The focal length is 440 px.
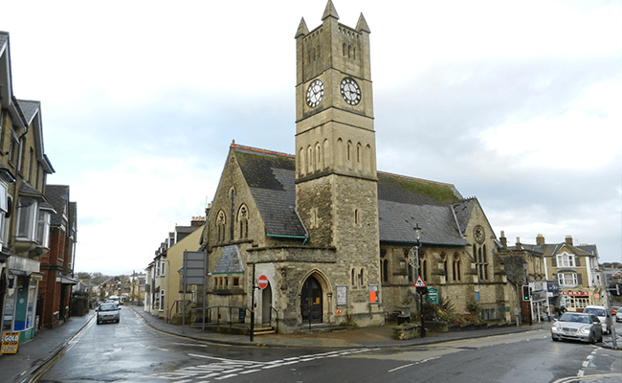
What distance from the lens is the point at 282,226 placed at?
91.4 ft

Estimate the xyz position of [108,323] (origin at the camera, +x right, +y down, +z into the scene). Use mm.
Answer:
(-16495, 10724, 35531)

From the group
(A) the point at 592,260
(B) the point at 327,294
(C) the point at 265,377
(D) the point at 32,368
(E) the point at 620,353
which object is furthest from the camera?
(A) the point at 592,260

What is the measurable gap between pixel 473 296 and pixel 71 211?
1485 inches

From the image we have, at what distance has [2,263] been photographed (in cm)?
1662

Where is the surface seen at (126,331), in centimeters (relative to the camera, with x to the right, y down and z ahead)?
(-1182, 900, 2798)

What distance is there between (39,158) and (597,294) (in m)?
70.7

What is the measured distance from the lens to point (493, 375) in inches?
486

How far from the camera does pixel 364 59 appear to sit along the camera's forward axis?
31062mm

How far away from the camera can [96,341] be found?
22.5 metres

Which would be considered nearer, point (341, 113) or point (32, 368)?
point (32, 368)

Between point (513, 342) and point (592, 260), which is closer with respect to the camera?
point (513, 342)

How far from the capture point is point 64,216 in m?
34.2

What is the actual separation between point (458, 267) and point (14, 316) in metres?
30.9

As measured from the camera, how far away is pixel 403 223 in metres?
34.6

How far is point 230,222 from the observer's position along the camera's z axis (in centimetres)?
3109

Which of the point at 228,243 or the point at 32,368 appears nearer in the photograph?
the point at 32,368

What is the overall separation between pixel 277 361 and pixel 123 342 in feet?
35.6

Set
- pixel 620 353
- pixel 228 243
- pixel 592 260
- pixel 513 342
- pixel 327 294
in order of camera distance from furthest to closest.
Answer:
pixel 592 260
pixel 228 243
pixel 327 294
pixel 513 342
pixel 620 353

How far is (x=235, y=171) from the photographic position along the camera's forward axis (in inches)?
1220

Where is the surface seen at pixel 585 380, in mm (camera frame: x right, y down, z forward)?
(7315, 5043, 11633)

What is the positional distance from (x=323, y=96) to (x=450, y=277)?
709 inches

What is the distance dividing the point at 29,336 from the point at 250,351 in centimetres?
1327
